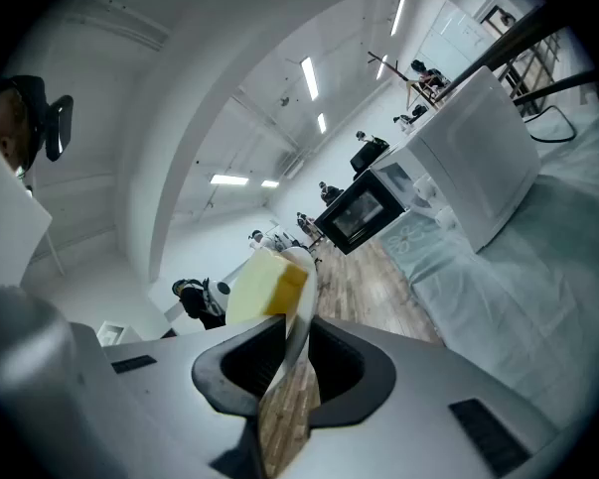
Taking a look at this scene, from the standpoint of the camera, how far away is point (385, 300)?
4.063 ft

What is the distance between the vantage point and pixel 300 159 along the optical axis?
5170mm

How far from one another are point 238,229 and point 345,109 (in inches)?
207.84

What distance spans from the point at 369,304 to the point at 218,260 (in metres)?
2.972

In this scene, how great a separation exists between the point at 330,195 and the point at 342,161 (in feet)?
7.979

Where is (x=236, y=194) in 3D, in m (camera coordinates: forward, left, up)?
(4.290, 1.917, 1.371)

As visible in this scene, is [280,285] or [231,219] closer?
[280,285]

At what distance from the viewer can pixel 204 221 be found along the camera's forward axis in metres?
3.431

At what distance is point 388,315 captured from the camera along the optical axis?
3.533 feet

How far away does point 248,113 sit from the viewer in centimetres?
235.4

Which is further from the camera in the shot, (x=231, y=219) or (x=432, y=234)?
(x=231, y=219)

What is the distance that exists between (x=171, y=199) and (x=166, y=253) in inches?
69.42

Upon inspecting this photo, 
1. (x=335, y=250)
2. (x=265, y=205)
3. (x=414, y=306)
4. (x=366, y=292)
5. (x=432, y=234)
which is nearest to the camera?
(x=432, y=234)

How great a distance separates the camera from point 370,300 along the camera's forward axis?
4.661ft

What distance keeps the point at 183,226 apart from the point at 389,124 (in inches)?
253.09

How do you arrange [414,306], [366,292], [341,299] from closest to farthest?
[414,306]
[366,292]
[341,299]

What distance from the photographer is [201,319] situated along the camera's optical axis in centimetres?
144.3

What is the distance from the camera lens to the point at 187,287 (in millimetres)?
1469

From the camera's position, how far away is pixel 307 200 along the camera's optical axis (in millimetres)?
5367

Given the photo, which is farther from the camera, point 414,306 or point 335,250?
point 335,250

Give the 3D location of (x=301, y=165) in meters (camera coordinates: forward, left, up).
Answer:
(5.273, -0.072, 2.801)

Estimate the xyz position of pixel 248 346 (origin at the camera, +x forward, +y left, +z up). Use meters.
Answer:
(0.065, 0.026, -0.055)

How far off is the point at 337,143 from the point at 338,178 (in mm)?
1295
